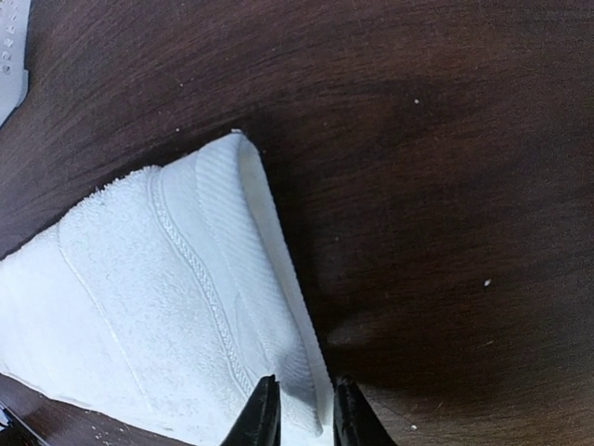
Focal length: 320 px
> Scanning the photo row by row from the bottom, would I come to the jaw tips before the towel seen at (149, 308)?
Yes.
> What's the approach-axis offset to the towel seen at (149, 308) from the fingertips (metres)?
Moving straight along its axis, the tool tip reaches the level of the towel seen at (149, 308) after 0.02 metres.
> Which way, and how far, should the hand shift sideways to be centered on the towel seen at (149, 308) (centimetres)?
In the left-right direction, the towel seen at (149, 308) is displaced from the claw by 6 centimetres left.
